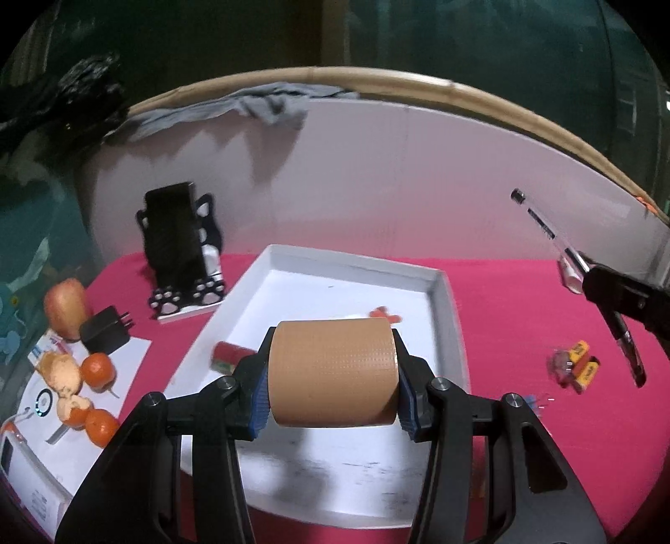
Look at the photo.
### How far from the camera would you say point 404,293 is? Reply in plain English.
From the viewpoint of this photo, point 404,293 is 35.5 centimetres away.

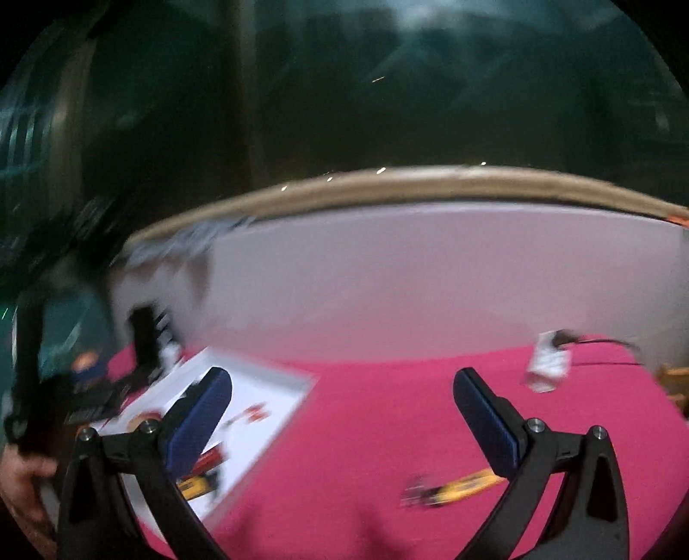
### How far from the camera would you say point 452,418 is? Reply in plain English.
From the viewpoint of this photo, point 452,418 is 29.7 centimetres away.

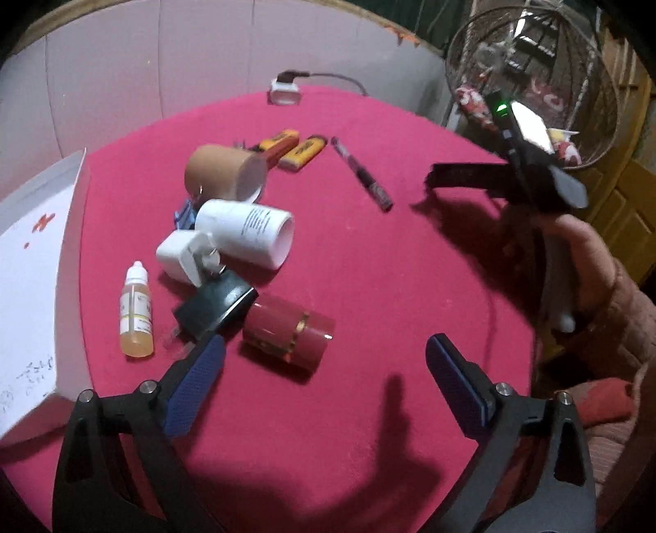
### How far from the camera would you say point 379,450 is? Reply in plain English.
From the viewpoint of this photo, point 379,450 is 10.7 centimetres away.

